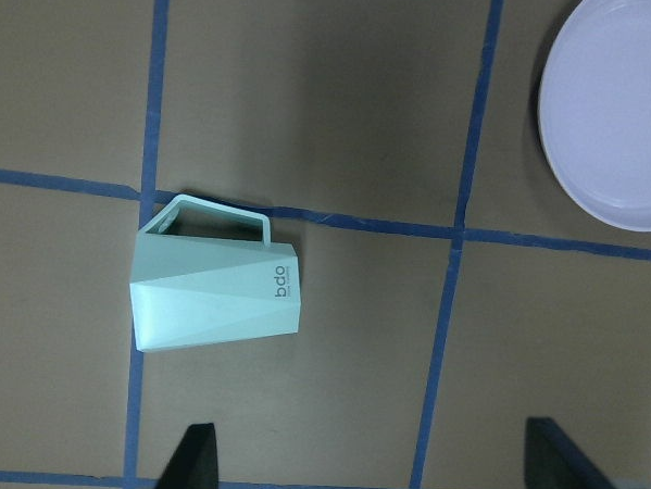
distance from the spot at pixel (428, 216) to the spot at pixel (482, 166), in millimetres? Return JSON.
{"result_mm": 57}
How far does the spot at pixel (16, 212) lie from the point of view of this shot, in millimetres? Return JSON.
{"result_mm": 365}
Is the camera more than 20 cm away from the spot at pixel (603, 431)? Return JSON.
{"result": true}
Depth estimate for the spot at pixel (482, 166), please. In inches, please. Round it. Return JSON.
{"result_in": 16}
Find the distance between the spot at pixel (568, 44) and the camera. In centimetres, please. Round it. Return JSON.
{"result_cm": 38}
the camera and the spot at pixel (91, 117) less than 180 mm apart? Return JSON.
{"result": false}
